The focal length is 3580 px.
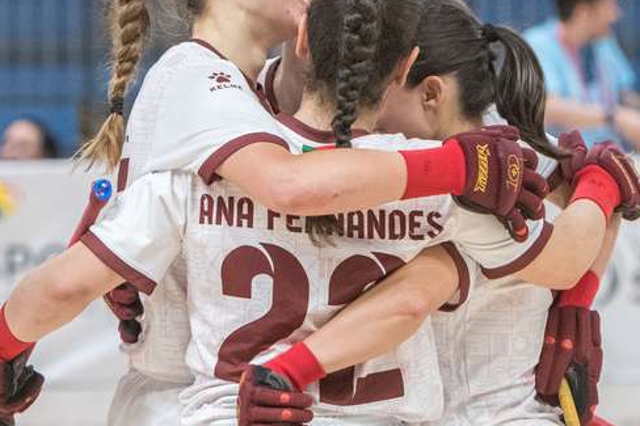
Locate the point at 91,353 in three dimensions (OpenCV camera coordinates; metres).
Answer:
(-1.00, 0.62, 15.70)

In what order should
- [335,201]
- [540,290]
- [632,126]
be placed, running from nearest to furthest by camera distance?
1. [335,201]
2. [540,290]
3. [632,126]

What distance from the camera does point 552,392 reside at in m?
6.63

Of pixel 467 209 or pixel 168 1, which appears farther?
pixel 168 1

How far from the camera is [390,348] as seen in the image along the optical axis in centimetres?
569

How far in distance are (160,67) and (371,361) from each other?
0.80 metres

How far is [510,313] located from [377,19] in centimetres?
111

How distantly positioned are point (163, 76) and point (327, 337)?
82cm

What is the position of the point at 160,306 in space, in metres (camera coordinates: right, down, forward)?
(-0.28, 0.16, 6.29)

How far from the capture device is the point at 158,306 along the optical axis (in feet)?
20.7

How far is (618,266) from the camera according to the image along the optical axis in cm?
1546

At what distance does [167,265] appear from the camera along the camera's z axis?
5.92 m

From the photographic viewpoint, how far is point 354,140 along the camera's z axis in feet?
18.9

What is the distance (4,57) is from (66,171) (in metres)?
3.46

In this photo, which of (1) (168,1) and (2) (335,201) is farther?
(1) (168,1)

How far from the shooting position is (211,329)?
5.85m

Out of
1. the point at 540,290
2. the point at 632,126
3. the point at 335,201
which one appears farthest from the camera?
the point at 632,126

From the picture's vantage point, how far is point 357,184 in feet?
17.9

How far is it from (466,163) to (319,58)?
0.98 ft

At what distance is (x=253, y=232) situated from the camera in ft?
18.9

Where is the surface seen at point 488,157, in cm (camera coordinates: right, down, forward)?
(27, -9, 563)

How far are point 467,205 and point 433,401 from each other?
47 cm
